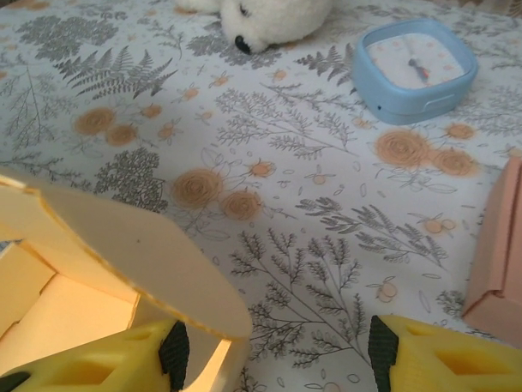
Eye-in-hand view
lateral correction for the paper box at (x=506, y=303): Right.
TCP aim correction toward the white plush toy: Left 1.8 cm; up 9.5 cm.
forward gap from the fingertips along the approach axis to the paper box at (x=506, y=303): 5.7 cm.
camera range to the white plush toy: 34.3 cm.
